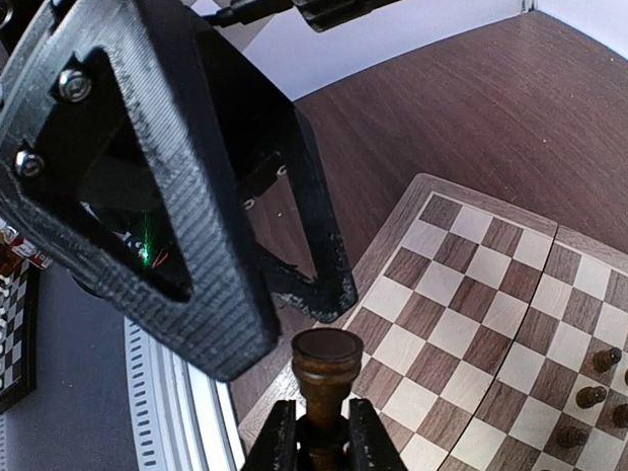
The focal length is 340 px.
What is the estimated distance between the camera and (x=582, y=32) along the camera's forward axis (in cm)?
39.9

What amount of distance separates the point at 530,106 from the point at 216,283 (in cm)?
44.6

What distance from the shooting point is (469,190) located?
29.2 cm

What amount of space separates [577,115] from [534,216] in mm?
199

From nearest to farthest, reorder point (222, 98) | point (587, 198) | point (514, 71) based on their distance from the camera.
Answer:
1. point (222, 98)
2. point (587, 198)
3. point (514, 71)

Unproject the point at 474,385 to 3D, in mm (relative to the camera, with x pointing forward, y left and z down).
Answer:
(207, -112, 105)

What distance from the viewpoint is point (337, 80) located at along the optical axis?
49.4cm

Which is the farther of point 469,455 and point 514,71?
point 514,71

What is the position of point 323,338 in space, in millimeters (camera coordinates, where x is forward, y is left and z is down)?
(83, -2, 26)

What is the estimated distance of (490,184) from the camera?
0.315 metres

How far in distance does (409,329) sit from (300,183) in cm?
17.3

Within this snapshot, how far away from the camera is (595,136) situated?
29.8 centimetres

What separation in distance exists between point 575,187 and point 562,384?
202 millimetres

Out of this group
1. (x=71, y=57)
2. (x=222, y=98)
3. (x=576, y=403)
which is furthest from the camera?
(x=576, y=403)

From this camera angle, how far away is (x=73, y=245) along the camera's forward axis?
5.8 cm

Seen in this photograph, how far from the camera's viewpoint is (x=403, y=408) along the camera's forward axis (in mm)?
215

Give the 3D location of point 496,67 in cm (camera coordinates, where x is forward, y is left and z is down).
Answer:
(40.8, -26.4, -24.2)

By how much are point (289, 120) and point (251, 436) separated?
234mm

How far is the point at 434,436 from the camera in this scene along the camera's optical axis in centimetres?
19.8

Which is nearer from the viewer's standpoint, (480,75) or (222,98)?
(222,98)

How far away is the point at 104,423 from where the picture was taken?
30.2cm

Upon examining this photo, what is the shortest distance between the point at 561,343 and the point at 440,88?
35.4 centimetres

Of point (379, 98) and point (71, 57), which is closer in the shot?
point (71, 57)
